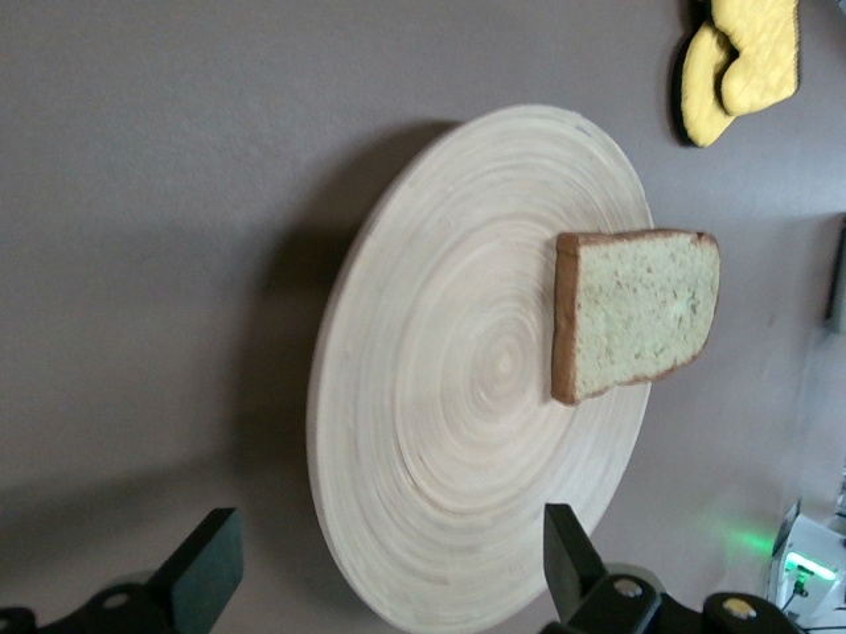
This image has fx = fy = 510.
- What's the left-right, up-down, front-back correction to get the jaws on the bread located at (636, 293)? Answer in a sentence.
- The displacement from the fingertips to the bread located at (636, 293) in the end-effector frame is 15.3 cm to the right, 6.6 cm up and 19.2 cm forward.
- On which side, left or right, of the fingers is the round light-wood plate located at (442, 443)? Answer in a sentence.
- To line up with the round light-wood plate located at (442, 443), the gripper must shift right.
